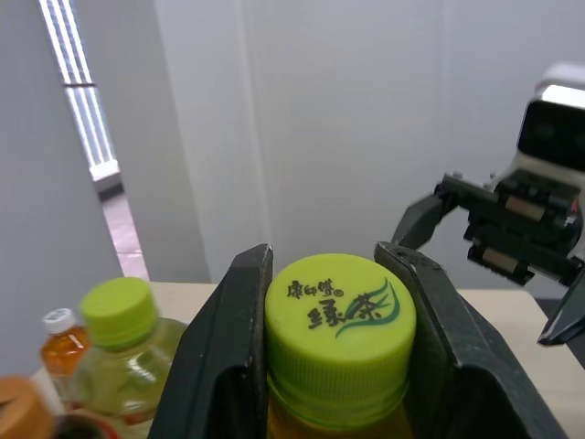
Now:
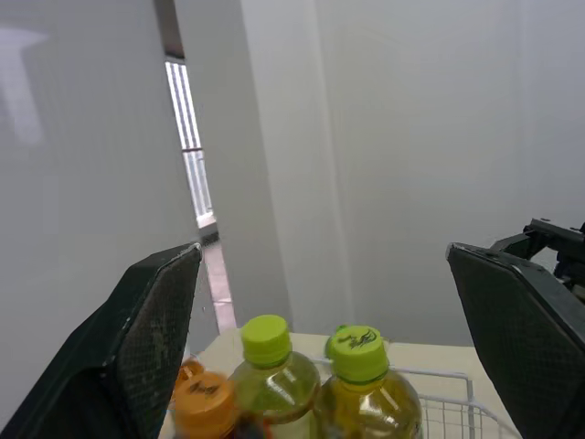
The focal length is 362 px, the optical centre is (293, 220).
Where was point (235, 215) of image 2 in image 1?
[137, 162]
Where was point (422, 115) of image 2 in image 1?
[342, 52]
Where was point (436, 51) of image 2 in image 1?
out of view
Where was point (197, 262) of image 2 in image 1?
on the gripper
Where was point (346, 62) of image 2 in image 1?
out of view
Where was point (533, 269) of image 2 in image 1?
on the gripper
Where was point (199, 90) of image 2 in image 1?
[79, 6]
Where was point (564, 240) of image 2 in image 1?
moved
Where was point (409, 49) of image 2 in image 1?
out of view
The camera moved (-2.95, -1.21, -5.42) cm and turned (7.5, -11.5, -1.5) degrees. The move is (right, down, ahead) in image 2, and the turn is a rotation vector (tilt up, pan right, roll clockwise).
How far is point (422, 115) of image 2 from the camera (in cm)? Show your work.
Same point in image 1: (342, 52)
Lens distortion: small
With the camera's turn undone = (342, 52) rotated by (-7.5, 11.5, 1.5) degrees = (418, 102)
Disparity in y = 102 - 115 = -13 px
Pixels from centre = 102 - 220 = -118 px
Depth = (focal length * move down - pixels from centre * move ahead) / disparity = (362 * (-1.21) - (-118) * (-5.42)) / (-13) = (-438.02 - 639.56) / (-13) = -1077.58 / (-13) = 82.9 cm
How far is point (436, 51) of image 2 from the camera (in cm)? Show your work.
Same point in image 1: out of view, so can't triangulate
Depth by eye ≈ 80.6 cm
